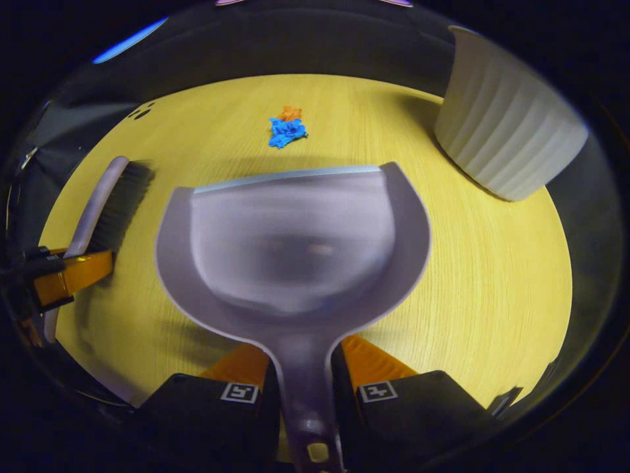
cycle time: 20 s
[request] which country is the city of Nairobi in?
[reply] Nairobi is in Kenya.
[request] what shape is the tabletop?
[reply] Round
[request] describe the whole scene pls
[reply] A gripper with orange fingers holds a pale purple dustpan over a light wood-look table. Crumpled blue and orange bits lie beyond the pan, with a white ribbed container to the right. On the left, another orange-fingered gripper is at a brush with dark bristles.
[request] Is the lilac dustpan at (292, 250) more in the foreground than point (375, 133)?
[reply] yes
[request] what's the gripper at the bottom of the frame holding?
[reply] A dustpan, by its handle
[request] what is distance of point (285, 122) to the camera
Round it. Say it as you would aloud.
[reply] twenty-two centimetres
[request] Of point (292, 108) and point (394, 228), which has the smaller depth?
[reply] point (394, 228)
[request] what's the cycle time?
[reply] 20 s
